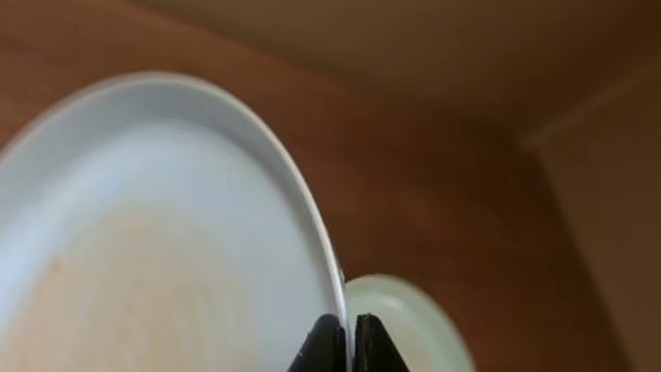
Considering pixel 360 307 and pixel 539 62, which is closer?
pixel 360 307

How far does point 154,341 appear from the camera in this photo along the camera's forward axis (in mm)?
129

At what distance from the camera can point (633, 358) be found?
69.8 centimetres

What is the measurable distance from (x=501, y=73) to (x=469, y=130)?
11.3cm

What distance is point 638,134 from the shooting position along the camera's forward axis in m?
0.729

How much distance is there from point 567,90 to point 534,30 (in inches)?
7.24

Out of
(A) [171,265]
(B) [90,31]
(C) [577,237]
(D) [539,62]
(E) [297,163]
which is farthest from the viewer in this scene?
(C) [577,237]

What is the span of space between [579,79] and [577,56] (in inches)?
2.51

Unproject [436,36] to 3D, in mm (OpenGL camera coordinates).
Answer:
(127, 179, -585)

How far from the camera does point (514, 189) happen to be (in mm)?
756

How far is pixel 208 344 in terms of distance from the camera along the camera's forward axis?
0.400ft

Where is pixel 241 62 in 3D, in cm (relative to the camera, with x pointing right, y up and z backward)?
(-9.0, 12.6, -50.9)

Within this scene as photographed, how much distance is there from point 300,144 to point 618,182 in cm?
52.6

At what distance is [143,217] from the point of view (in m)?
0.138

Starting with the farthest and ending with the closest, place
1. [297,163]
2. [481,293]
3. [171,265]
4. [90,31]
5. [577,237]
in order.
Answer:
1. [577,237]
2. [481,293]
3. [297,163]
4. [90,31]
5. [171,265]

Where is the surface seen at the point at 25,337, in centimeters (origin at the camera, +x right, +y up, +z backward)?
(-8.6, -4.3, -14.7)

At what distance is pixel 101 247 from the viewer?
0.141 m

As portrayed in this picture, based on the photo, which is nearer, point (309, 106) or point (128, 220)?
point (128, 220)

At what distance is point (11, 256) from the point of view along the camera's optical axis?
0.499 ft

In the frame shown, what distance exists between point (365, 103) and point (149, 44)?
0.268m

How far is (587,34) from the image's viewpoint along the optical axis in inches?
25.01

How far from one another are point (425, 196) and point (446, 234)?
51 millimetres

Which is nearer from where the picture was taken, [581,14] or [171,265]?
[171,265]
